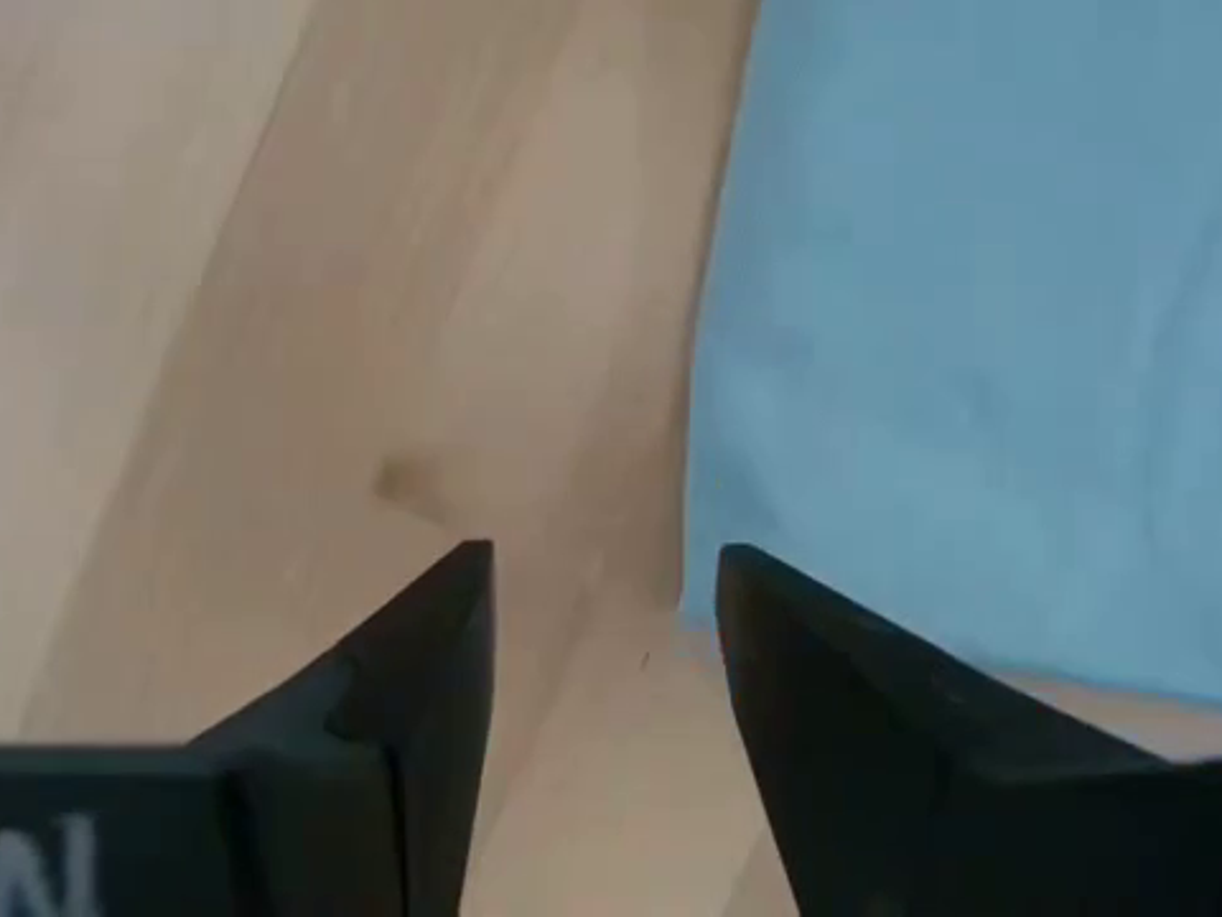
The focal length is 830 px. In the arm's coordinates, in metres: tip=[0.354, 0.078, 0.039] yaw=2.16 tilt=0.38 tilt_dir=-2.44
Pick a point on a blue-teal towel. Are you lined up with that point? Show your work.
Blue-teal towel: pixel (1017, 378)
Where the gripper would land: (595, 565)
Gap right in the picture ≈ 0.079 m
Gap up in the picture ≈ 0.035 m
Picture right, in the arm's axes = (cos(yaw), sin(yaw)) = (cos(2.16), sin(2.16)) = (-0.556, 0.831)
Picture up, in the arm's axes = (-sin(yaw), cos(yaw)) = (-0.831, -0.556)
Move = gap right × picture right + gap up × picture up = 0.079 × (-0.556, 0.831) + 0.035 × (-0.831, -0.556) = (-0.073, 0.046) m
Target = tip + move = (0.354, 0.078) + (-0.073, 0.046) = (0.281, 0.124) m
Distance to move = √((-0.073)² + 0.046²) = 0.086 m
Lined up (within 0.02 m)? 0.086 ≥ 0.02, so no
